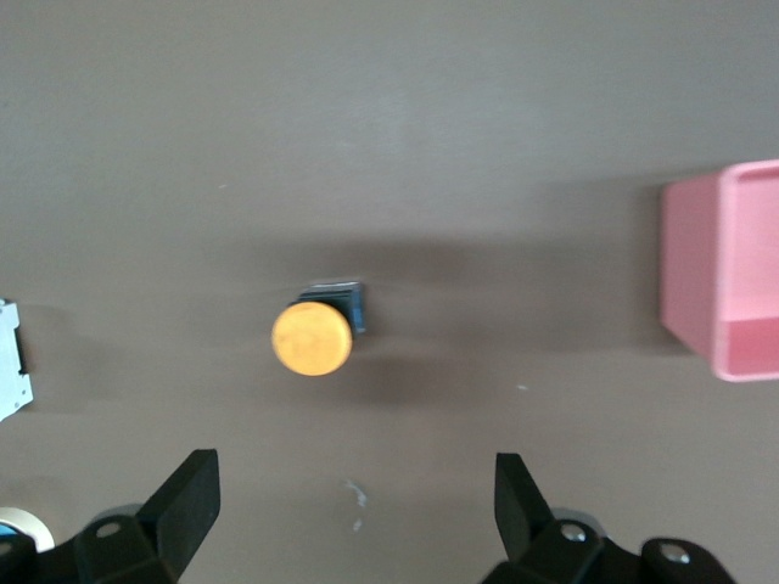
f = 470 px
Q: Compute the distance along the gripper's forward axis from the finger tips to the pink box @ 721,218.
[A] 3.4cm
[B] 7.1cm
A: [B]
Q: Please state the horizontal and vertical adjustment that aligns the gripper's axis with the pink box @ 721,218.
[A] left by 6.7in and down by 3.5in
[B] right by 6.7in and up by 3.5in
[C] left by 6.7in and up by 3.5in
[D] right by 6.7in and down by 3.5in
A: [B]
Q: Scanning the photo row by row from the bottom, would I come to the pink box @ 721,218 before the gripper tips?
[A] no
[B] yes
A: [A]
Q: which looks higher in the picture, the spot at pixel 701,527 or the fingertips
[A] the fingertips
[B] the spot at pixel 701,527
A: [A]
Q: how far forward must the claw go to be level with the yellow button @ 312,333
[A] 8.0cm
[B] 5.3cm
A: [A]
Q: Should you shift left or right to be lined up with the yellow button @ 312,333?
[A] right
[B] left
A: [B]
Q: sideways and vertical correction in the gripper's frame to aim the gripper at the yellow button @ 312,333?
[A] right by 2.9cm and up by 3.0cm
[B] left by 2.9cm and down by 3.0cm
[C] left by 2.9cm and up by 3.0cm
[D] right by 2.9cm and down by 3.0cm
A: [C]
